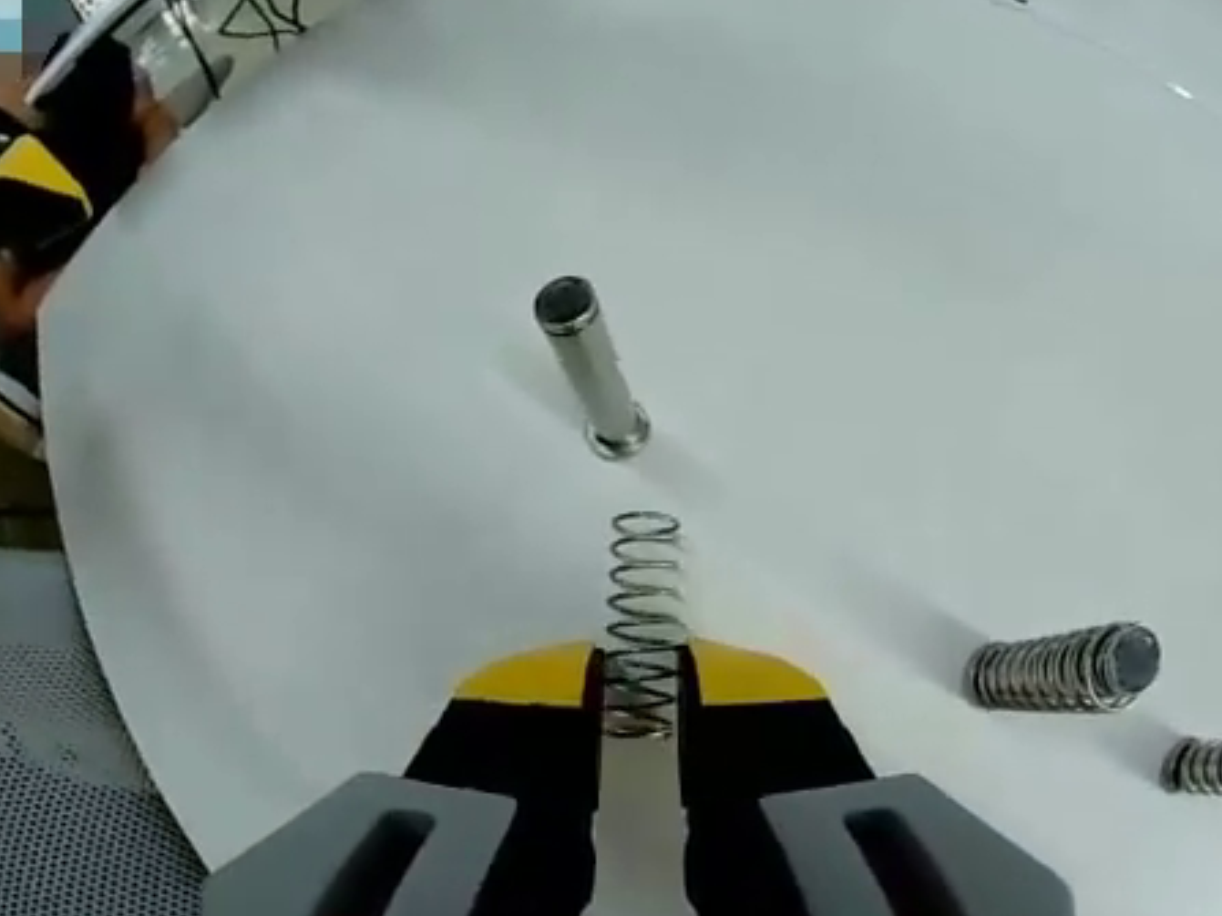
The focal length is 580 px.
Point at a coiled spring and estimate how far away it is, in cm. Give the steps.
Position in the image: (646, 630)
Opposite edges: (606, 623), (683, 626)
Apparent size = sqrt((683 - 606)^2 + (626 - 623)^2) = 77 px
Actual size: about 1.8 cm
Depth = focal length * actual size / apparent size = 580 * 1.8 / 77 = 13.6 cm
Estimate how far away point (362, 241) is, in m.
0.21
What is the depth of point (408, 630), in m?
0.13
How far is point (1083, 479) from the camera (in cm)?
11.9
